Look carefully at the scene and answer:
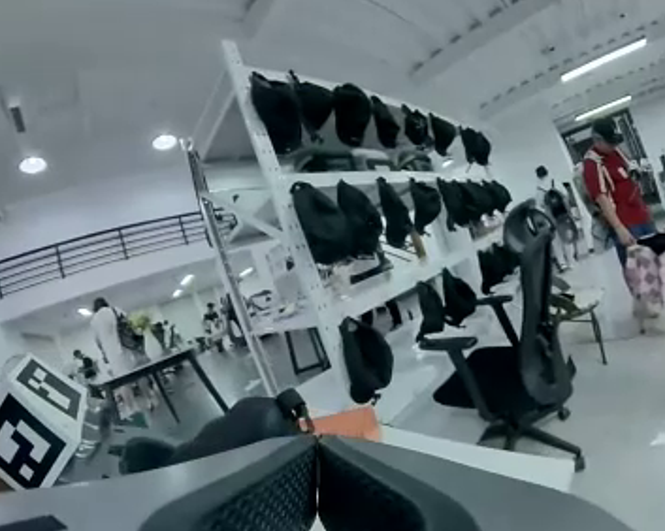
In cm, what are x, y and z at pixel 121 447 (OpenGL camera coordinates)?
(-18.5, -15.5, -18.6)

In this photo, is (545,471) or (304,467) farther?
(545,471)

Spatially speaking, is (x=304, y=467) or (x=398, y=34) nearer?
(x=304, y=467)

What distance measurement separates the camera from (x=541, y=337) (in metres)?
0.928

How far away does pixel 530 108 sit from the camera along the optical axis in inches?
141.44

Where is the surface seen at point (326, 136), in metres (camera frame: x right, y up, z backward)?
(-0.022, 0.528, -1.131)

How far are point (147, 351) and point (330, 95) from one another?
5.717 ft

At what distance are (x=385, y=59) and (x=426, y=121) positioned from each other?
1463 millimetres

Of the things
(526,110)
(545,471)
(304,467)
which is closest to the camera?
(304,467)

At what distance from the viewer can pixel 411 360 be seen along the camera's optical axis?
47.24 inches

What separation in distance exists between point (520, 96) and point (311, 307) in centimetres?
424.8

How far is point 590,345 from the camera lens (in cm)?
162.7

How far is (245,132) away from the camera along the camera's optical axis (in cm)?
117.6

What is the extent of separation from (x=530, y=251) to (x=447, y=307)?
1.395ft

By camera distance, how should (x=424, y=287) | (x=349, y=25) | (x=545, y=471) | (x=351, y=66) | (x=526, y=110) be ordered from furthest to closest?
1. (x=526, y=110)
2. (x=351, y=66)
3. (x=349, y=25)
4. (x=424, y=287)
5. (x=545, y=471)

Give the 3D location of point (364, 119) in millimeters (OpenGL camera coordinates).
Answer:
(119, 545, -1017)

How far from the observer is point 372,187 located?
104.8 cm

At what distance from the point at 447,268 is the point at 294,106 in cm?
89.9

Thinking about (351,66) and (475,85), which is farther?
(475,85)

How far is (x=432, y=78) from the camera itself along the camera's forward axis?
8.343ft

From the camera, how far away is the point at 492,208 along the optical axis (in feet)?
5.541

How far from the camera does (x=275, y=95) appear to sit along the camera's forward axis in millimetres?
778

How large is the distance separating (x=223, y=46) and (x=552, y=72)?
4.127 meters
